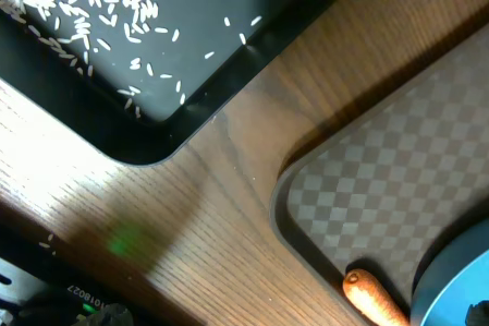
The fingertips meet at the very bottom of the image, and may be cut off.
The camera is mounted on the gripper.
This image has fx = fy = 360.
### What's the forward offset of the black tray at pixel (138,141) from the fingertips along the tool axis?
a) 5.9 centimeters
b) 12.1 centimeters
b

### You're trying to reach the black tray at pixel (138,141). Move left or right?
a) right
b) left
b

